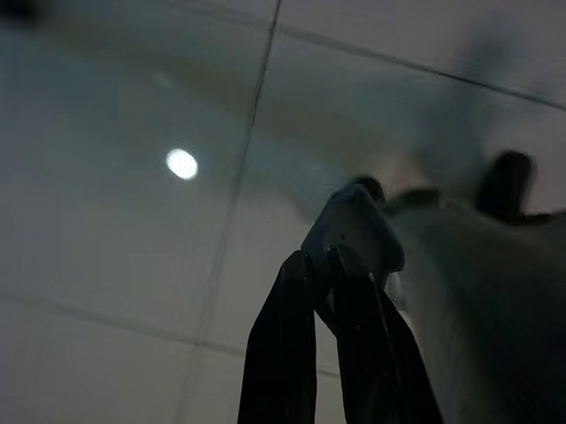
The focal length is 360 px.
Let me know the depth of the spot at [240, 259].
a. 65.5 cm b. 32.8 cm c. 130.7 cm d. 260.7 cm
a

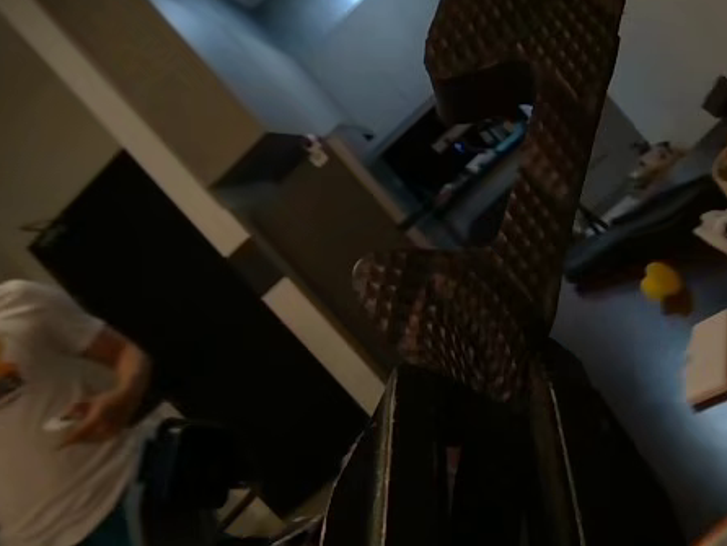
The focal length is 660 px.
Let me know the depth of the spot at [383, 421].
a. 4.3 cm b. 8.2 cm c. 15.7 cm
b

